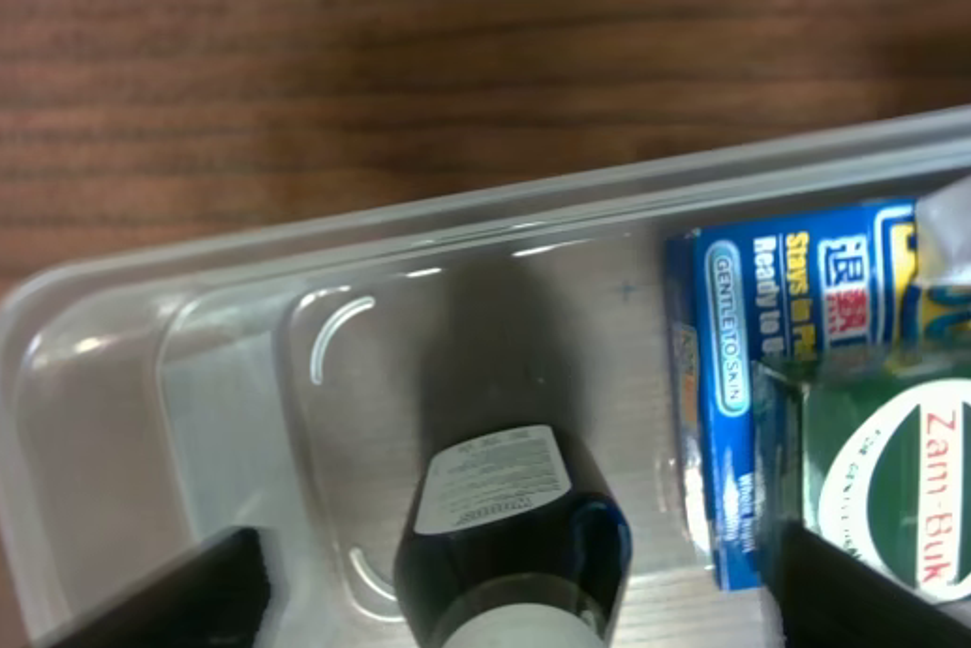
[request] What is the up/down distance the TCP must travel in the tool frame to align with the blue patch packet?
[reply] 1.7 cm up
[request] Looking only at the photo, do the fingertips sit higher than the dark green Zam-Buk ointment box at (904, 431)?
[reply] no
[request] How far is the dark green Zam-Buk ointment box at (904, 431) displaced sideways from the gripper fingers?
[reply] 8.8 cm to the right
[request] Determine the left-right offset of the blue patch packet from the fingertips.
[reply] 7.3 cm to the right
